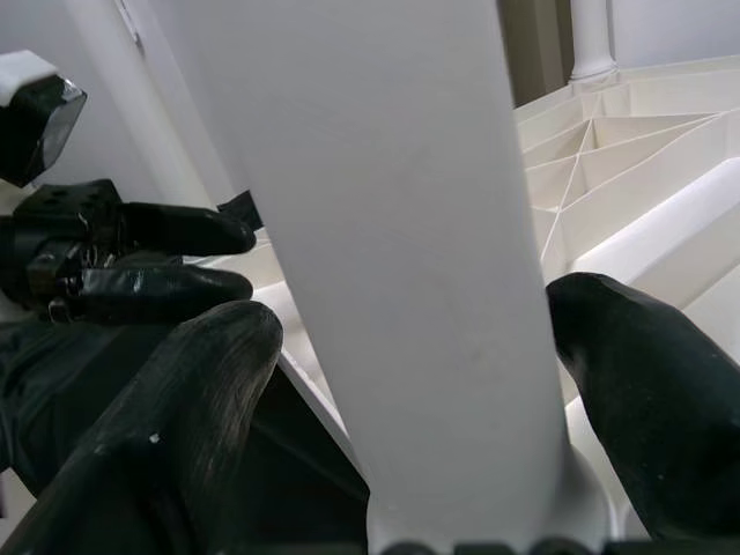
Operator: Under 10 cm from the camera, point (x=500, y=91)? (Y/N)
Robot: Y
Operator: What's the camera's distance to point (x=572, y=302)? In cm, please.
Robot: Estimated at 9.0 cm.
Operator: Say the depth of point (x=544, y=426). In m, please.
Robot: I'd say 0.079 m.
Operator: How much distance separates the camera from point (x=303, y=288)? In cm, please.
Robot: Somewhere near 7.4 cm.
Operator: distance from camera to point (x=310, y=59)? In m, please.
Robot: About 0.060 m.
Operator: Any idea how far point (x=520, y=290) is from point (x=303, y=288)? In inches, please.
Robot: I get 1.3 in.
